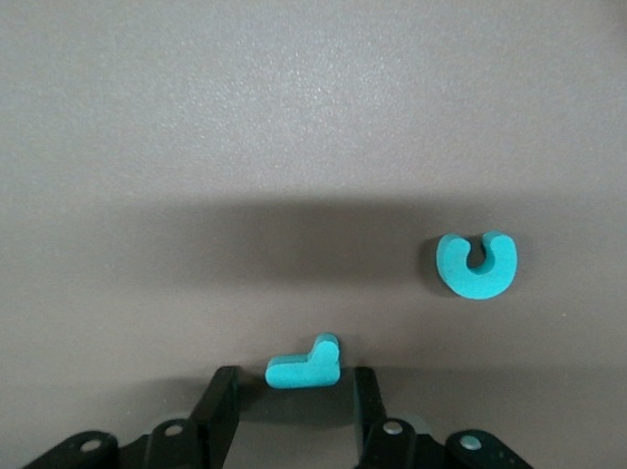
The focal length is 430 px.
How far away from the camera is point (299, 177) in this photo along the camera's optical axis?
14.5 cm

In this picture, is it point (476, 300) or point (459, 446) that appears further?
point (476, 300)

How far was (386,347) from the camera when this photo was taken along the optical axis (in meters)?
0.153

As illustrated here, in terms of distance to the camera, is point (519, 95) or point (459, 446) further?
point (519, 95)

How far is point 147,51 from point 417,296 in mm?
122

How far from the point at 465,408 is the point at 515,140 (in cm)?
9.6

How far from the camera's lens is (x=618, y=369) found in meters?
0.153

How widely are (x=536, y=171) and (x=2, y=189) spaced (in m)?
0.181

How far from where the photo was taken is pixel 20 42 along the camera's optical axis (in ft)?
0.460

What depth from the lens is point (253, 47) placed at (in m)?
0.139

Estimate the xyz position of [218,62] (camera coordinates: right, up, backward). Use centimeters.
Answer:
(-3.1, 5.6, -14.0)

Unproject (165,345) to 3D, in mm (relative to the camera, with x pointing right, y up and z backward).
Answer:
(-53, -40, -155)

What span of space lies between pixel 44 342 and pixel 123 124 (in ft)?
0.274

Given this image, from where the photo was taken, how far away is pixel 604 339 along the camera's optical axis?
15.1cm

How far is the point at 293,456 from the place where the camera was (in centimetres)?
16.1

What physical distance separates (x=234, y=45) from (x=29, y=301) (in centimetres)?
11.4

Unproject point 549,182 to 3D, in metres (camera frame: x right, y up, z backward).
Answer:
(0.079, 0.018, -0.143)

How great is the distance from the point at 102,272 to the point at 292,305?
68mm

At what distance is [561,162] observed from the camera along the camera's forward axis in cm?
14.2

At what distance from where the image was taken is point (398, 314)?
151 millimetres
